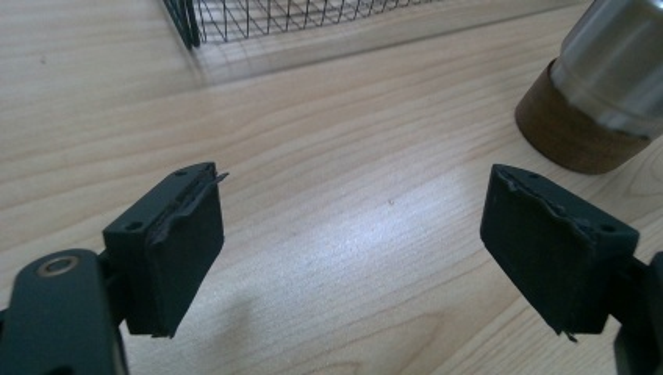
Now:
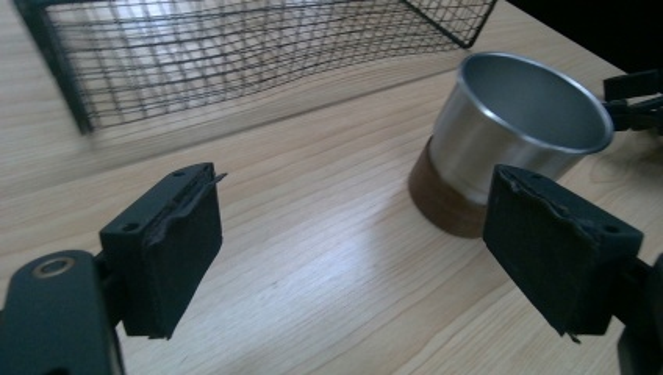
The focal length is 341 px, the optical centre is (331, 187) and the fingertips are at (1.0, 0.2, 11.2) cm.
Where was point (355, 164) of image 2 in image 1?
[458, 96]
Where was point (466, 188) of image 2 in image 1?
[603, 109]
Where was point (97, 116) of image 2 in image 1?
[203, 35]
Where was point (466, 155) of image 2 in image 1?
[614, 66]
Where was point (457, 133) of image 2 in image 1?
[607, 41]
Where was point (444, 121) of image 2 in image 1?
[588, 30]
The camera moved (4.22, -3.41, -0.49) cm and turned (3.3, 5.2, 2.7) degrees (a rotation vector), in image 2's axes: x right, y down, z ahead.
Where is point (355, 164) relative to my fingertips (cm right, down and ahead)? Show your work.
Same point in image 1: (458, 96)
Lens distortion: small
With the camera's turn undone = (458, 96) rotated by (-3.3, -5.2, -2.7) degrees = (419, 114)
Parallax in x = 419 - 355 = 64 px
Pixels from centre = 419 - 331 = 88 px
Depth = (focal length · move right - pixels from centre · move ahead) / parallax = (341 · 4.22 - 88 · (-0.49)) / 64 = (1439.02 - (-43.12)) / 64 = 1482.14 / 64 = 23.2 cm
Right of the camera = (x - centre x) · depth / focal length = (355 - 331) · 23.2 / 341 = 1.6 cm
Down from the camera = (y - centre y) · depth / focal length = (164 - 187) · 23.2 / 341 = -1.6 cm
From the fingertips = (right, down, depth) - fingertips = (1.6, -1.6, 23.2) - (1.0, 0.2, 11.2) = (0.6, -1.8, 12.0) cm
Would closing now pinch that exact spot? no
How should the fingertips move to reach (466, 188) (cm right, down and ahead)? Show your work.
Same point in image 1: (603, 109)
Lens distortion: small
With the camera's turn undone = (603, 109) rotated by (-3.3, -5.2, -2.7) degrees = (550, 123)
Parallax in x = 550 - 466 = 84 px
Pixels from centre = 550 - 331 = 219 px
Depth = (focal length · move right - pixels from centre · move ahead) / parallax = (341 · 4.22 - 219 · (-0.49)) / 84 = (1439.02 - (-107.31)) / 84 = 1546.33 / 84 = 18.4 cm
Right of the camera = (x - centre x) · depth / focal length = (466 - 331) · 18.4 / 341 = 7.3 cm
Down from the camera = (y - centre y) · depth / focal length = (188 - 187) · 18.4 / 341 = 0.1 cm
From the fingertips = (right, down, depth) - fingertips = (7.3, 0.1, 18.4) - (1.0, 0.2, 11.2) = (6.3, -0.1, 7.2) cm
Would closing now pinch that exact spot? no
